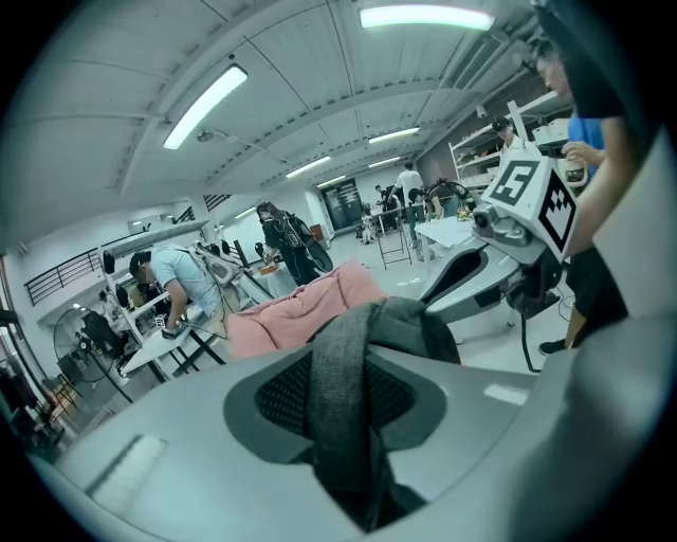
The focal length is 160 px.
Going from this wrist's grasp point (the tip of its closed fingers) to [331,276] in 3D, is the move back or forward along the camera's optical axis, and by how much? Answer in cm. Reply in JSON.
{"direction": "forward", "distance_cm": 63.0}

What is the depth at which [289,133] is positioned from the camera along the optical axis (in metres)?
2.24

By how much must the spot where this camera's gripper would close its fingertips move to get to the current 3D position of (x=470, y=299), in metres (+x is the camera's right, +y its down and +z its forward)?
(0.109, -0.026, 0.002)

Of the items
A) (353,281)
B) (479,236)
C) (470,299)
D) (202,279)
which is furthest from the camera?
(202,279)

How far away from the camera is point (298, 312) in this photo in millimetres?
635

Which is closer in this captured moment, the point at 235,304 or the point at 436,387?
the point at 436,387

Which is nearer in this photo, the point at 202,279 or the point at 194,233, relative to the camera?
the point at 202,279

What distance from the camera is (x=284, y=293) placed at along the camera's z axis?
2.14m

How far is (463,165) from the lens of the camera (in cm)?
247.5

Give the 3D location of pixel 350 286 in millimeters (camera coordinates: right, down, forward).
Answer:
(73, 84, 708)

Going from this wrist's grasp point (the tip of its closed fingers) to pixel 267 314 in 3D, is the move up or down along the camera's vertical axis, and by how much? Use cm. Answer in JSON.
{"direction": "down", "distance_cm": 14.3}

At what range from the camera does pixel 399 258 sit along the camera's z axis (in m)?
2.87

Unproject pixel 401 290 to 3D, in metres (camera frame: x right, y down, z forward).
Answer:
(0.900, 0.309, 2.030)

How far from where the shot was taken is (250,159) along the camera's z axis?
103.39 inches

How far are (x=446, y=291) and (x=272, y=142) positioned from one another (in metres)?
3.40

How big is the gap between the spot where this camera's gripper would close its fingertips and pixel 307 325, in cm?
56.5

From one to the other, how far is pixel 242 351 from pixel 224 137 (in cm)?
258.7

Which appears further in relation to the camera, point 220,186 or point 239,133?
point 220,186

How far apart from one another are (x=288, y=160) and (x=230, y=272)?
12.640ft

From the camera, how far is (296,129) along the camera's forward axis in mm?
2194

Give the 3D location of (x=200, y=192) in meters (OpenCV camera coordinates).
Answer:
(-2.921, -1.651, 2.675)

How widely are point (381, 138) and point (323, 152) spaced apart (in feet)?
5.42

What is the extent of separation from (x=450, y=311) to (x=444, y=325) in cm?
2.0

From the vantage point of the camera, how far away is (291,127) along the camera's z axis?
218.1cm

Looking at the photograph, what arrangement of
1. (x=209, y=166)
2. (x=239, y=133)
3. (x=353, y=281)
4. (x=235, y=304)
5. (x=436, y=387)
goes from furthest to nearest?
(x=209, y=166) → (x=239, y=133) → (x=235, y=304) → (x=353, y=281) → (x=436, y=387)

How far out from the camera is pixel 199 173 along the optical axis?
91.73 inches

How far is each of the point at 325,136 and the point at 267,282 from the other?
3376 millimetres
